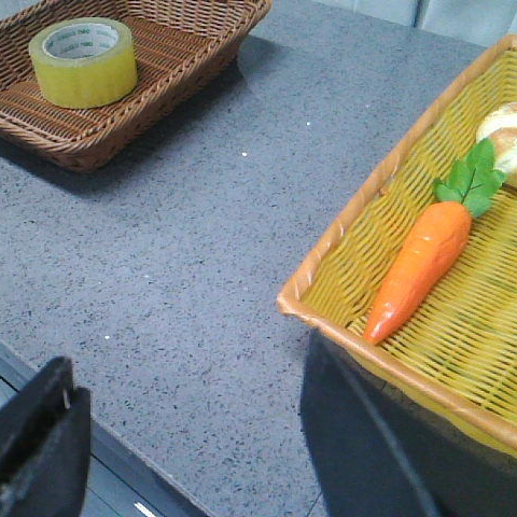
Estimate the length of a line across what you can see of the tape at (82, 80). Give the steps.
Physical size ≈ 10.5 cm
Opposite edges: (35, 72), (133, 53)
Apparent size = √((133 − 35)² + (72 − 53)²) = 100 px
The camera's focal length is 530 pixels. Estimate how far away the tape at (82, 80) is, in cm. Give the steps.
Distance from the camera = focal length × physical size / apparent size = 530 × 10.5 / 100 = 55.6 cm
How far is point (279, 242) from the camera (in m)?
0.45
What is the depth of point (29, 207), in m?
0.49
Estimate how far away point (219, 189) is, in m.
0.50
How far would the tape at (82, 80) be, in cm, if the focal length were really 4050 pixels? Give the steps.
Distance from the camera = focal length × physical size / apparent size = 4050 × 10.5 / 100 = 425.2 cm
